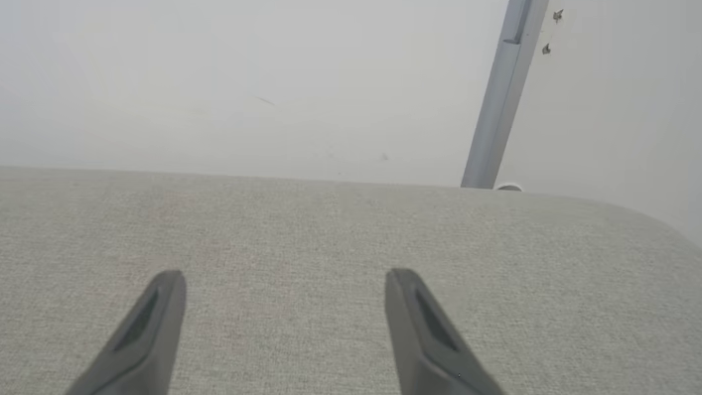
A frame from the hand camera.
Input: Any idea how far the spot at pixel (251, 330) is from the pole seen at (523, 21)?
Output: Around 478 mm, point to point.
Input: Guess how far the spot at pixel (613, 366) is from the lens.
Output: Looks like 280 mm.
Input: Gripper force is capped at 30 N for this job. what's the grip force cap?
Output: 30 N
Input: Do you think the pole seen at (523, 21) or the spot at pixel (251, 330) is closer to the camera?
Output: It looks like the spot at pixel (251, 330) is nearer.
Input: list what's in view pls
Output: gripper fingers, grey textured surface, white wall, grey post
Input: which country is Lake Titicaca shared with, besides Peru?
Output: Lake Titicaca is shared between Peru and Bolivia.
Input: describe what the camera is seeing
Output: Two gripper fingers point toward a grey textured surface, with a white wall and a grey vertical post behind it.
